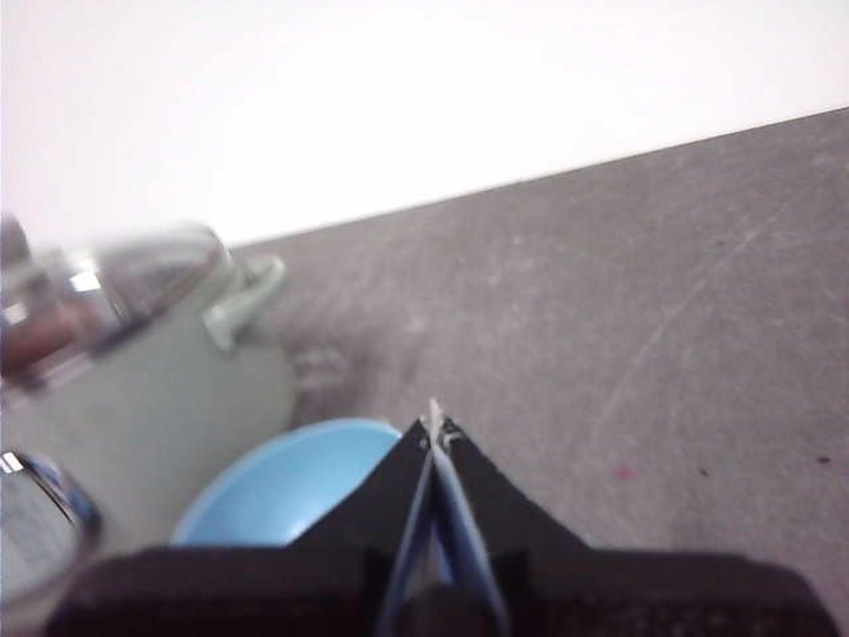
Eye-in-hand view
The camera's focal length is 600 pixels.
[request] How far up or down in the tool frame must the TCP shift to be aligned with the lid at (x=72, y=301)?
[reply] down: 0.075m
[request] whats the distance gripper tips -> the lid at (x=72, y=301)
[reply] 0.401m
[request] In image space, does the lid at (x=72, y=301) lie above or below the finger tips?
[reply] above
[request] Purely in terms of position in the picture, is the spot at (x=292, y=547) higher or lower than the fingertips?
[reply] lower
